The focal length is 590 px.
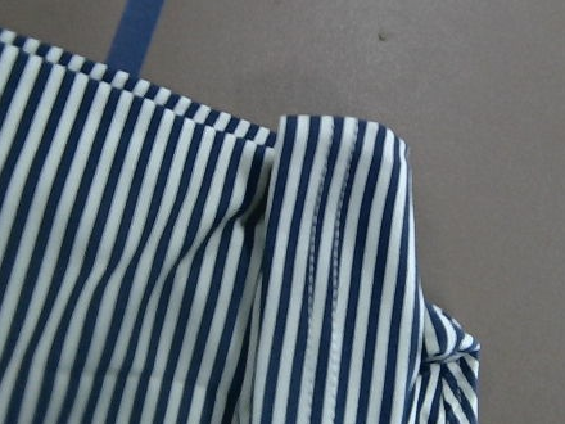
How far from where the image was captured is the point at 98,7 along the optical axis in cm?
17.0

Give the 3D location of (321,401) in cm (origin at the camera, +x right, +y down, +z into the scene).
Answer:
(1.1, 5.2, 16.6)

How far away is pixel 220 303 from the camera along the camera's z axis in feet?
0.549

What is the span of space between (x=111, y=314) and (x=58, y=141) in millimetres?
48

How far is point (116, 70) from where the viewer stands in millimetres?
167

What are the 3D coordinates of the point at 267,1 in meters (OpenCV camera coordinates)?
(-0.005, -0.066, 0.184)

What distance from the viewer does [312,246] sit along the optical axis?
0.168 meters

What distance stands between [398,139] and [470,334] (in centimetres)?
7.1

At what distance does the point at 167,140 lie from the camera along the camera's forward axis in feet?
0.551

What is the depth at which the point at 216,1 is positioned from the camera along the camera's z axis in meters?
0.180

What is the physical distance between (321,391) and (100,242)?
72 millimetres

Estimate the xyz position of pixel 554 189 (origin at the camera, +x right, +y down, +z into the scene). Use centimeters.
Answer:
(9.8, -0.8, 21.0)

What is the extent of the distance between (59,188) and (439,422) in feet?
0.426

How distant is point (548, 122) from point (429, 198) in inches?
2.26

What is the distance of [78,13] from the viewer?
0.169m

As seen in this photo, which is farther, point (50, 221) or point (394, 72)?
point (394, 72)

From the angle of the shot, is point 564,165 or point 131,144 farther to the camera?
point 564,165

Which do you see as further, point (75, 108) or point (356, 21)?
point (356, 21)

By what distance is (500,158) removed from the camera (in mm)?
204

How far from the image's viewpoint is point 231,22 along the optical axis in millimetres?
181

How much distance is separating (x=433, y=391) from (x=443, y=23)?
122mm
